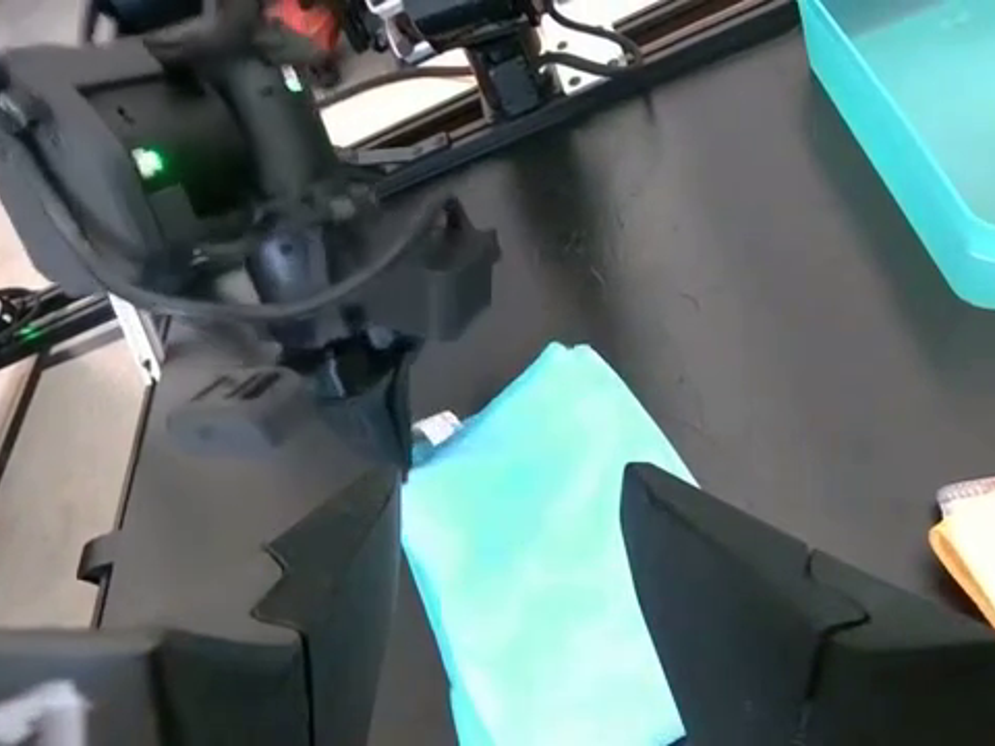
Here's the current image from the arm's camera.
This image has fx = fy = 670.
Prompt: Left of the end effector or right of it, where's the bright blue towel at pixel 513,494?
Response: right

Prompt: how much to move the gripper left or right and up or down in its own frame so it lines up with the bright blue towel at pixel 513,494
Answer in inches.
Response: right 1.0in; down 5.3in

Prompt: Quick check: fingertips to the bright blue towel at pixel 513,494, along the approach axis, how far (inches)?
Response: around 8.9in

